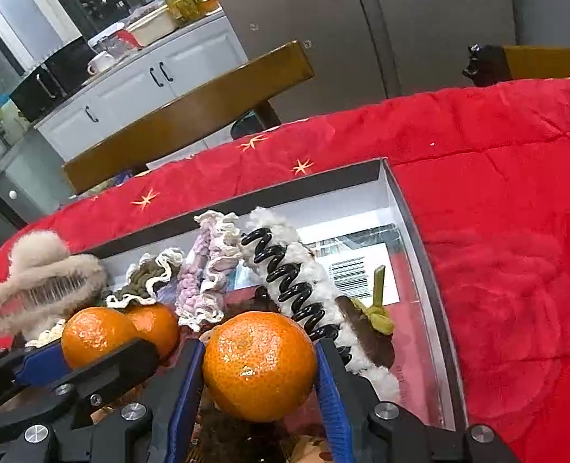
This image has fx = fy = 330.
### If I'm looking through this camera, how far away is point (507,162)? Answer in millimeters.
198 millimeters

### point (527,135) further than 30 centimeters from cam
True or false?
False

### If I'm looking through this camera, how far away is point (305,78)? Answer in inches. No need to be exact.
20 inches

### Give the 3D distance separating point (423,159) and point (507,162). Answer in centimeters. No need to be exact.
7 centimeters

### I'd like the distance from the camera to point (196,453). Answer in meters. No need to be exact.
0.11 meters

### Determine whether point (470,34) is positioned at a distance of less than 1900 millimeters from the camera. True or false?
True

